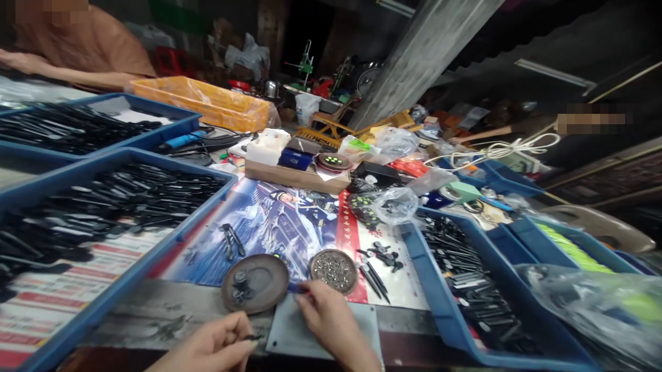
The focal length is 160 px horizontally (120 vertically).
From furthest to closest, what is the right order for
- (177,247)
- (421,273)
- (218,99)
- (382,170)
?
(218,99) → (382,170) → (421,273) → (177,247)

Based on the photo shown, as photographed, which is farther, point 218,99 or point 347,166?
point 218,99

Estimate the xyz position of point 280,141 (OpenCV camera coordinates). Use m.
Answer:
(-0.145, -0.170, 0.456)

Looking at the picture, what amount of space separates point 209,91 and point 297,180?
0.940 m

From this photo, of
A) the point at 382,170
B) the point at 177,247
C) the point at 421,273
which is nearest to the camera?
the point at 177,247

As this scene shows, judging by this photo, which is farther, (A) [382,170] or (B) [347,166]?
(A) [382,170]

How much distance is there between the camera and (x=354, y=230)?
50.5 cm

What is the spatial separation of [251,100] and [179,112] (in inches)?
16.60

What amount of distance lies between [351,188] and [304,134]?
1.113 meters

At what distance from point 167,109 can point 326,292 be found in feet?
3.042

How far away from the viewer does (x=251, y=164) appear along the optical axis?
468mm

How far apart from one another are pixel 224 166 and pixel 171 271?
363 millimetres

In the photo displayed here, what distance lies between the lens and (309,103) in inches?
85.43

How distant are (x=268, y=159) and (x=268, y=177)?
0.101m

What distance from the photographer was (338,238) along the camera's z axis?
1.517 feet

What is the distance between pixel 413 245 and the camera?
1.660ft

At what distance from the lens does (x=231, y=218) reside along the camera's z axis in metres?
0.392

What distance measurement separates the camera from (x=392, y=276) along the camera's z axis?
0.429 meters

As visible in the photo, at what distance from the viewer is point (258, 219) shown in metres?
0.416

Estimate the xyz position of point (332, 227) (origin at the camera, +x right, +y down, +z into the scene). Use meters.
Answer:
(0.003, 0.161, 0.487)

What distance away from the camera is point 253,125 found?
74.6 centimetres

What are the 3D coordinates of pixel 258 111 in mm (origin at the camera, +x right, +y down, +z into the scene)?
(-361, -491, 781)
